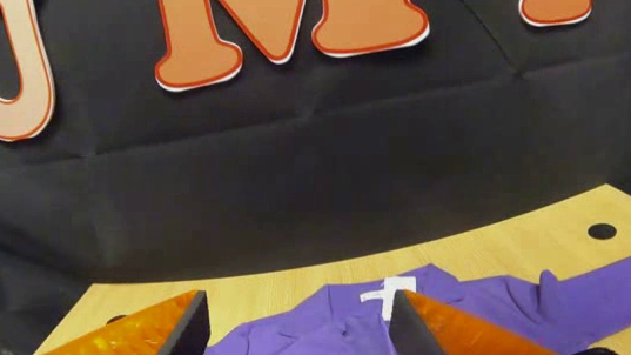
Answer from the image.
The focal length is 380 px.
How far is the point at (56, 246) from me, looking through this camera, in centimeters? Around 64.4 centimeters.
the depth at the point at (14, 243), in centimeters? Roughly 62.6 centimeters.
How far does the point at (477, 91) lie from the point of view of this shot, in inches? Approximately 20.3 inches.
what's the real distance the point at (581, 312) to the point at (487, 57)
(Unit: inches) Straight line: 17.3 inches.
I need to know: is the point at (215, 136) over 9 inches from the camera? Yes
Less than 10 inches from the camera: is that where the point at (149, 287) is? No
